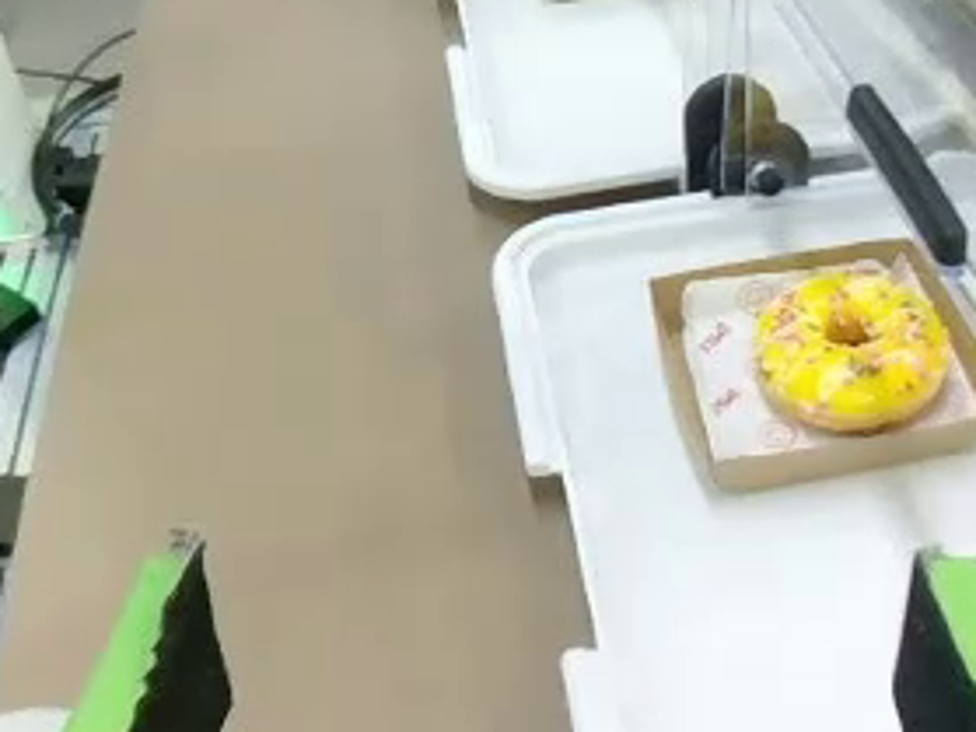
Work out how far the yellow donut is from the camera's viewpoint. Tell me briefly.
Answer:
Estimated at 57.6 centimeters.
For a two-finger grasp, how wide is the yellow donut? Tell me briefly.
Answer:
That'd be about 9.0 centimeters.
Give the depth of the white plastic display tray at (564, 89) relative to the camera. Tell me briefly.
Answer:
About 84.0 centimeters.
